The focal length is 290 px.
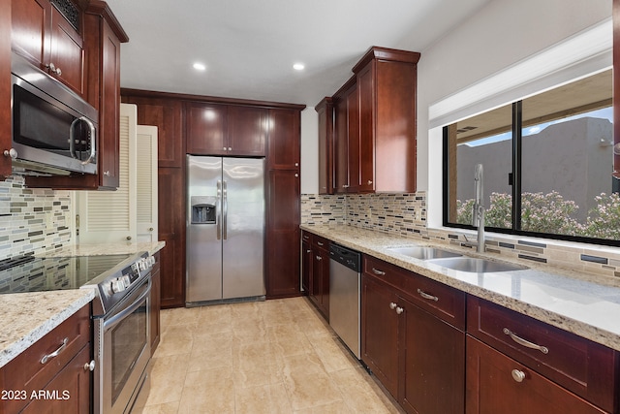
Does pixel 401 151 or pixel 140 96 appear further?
pixel 140 96

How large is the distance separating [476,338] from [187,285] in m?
3.08

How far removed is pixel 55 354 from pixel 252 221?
2.65m

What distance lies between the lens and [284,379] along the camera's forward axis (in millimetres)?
2053

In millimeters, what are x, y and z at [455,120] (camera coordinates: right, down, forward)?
(1095, -648, 2170)

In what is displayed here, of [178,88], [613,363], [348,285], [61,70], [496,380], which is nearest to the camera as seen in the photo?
[613,363]

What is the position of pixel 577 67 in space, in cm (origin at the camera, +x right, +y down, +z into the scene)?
(132, -69, 143)

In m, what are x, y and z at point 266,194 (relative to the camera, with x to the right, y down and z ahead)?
(-0.54, -0.16, 3.64)

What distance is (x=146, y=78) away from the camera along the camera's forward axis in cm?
288

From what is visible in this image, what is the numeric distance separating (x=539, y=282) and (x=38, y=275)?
2198 mm

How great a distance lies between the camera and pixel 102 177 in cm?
187

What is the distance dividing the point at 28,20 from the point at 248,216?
2.48 metres

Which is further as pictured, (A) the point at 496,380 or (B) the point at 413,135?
(B) the point at 413,135

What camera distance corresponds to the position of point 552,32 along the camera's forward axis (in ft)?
4.81

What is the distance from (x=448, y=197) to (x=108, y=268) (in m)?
2.45

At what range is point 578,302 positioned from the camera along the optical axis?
0.94m

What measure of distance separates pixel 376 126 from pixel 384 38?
0.65 meters

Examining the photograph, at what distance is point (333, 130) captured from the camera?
3.48 metres

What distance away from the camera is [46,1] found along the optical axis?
144cm

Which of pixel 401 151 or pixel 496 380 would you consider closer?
pixel 496 380

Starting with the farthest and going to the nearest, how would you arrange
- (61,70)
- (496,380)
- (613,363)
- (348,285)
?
(348,285) > (61,70) > (496,380) > (613,363)

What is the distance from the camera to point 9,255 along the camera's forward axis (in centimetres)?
166

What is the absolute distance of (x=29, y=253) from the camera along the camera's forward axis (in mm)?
1816
